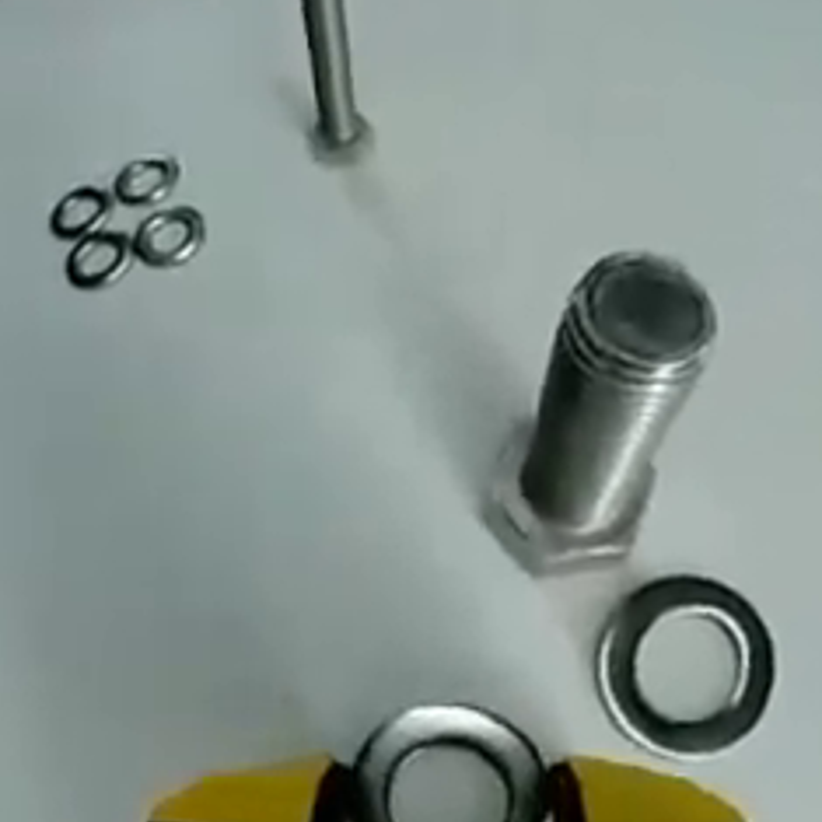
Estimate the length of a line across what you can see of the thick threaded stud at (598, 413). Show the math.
True size ≈ 1.7 cm
Opposite edges: (542, 390), (658, 439)
Apparent size = √((658 − 542)² + (439 − 390)²) = 126 px
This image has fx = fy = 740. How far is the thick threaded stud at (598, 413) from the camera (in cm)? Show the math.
Distance from the camera = focal length × true size ÷ apparent size = 740 × 1.7 ÷ 126 = 10.0 cm
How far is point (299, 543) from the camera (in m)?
0.142
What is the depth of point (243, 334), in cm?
16.3
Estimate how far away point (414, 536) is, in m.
0.143
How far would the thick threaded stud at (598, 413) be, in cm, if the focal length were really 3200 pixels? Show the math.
Distance from the camera = focal length × true size ÷ apparent size = 3200 × 1.7 ÷ 126 = 43.2 cm
